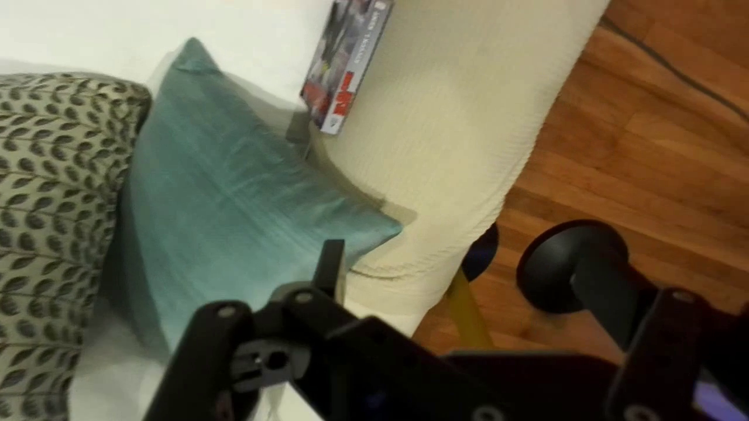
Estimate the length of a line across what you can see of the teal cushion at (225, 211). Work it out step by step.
Physical size ≈ 30.9 cm
Opposite edges: (127, 321), (289, 141)
Size in the image = sqrt((289 - 127)^2 + (321 - 141)^2) = 242 px
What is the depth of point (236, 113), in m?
0.521
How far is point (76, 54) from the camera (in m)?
0.561
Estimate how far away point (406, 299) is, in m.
0.566
